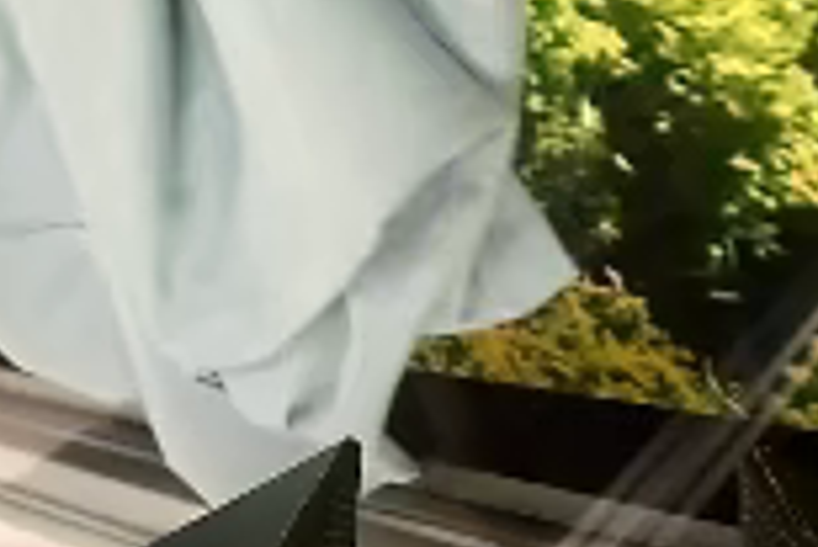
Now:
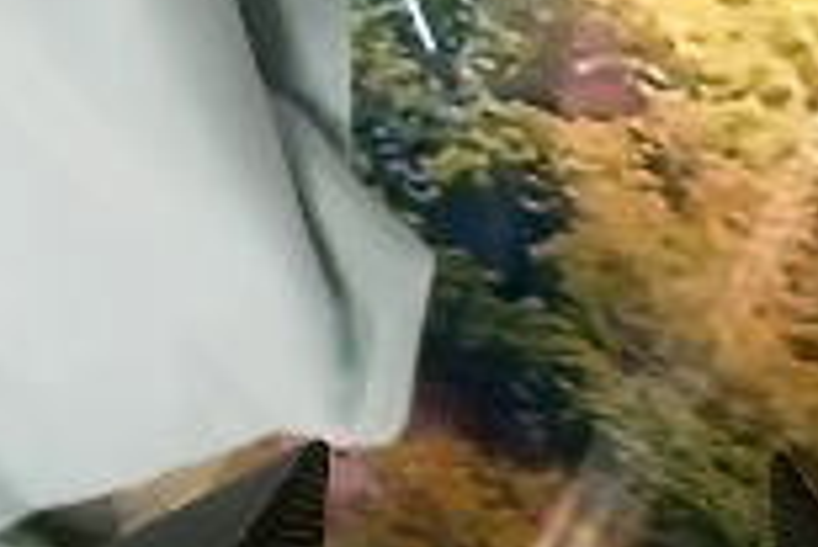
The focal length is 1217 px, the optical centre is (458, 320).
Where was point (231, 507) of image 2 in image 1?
on the gripper
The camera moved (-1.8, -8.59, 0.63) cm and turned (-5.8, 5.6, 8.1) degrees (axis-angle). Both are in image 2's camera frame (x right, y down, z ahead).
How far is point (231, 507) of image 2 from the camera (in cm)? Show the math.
In image 1: it moves with the camera, so can't triangulate
Estimated depth ≈ 15.0 cm
